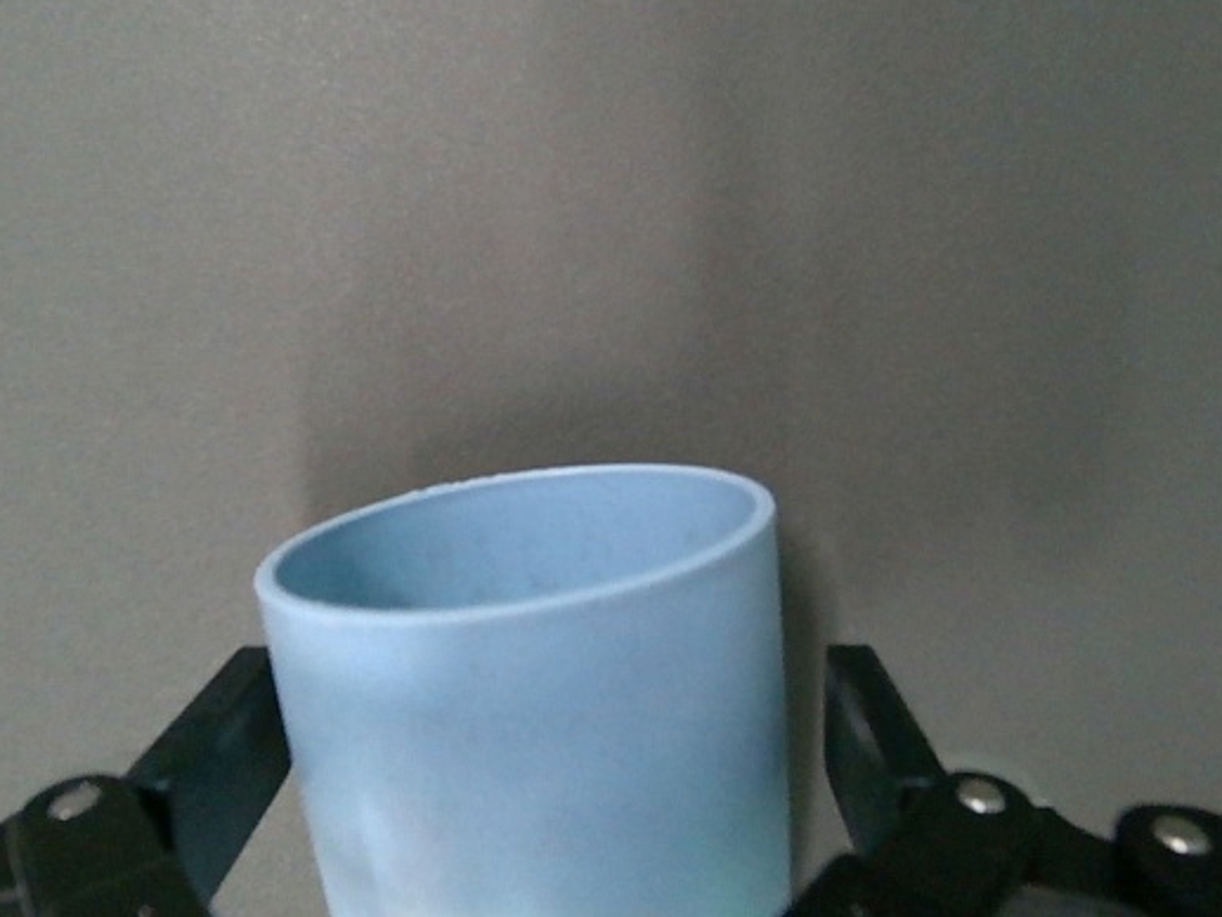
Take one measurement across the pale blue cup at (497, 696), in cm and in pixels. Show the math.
Real span ≈ 7.5 cm
Edges: (283, 703), (781, 689)
Span in pixels = √((781 − 283)² + (703 − 689)²) = 498 px
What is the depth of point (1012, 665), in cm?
17.7
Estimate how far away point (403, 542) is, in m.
0.17
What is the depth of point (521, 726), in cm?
11.5
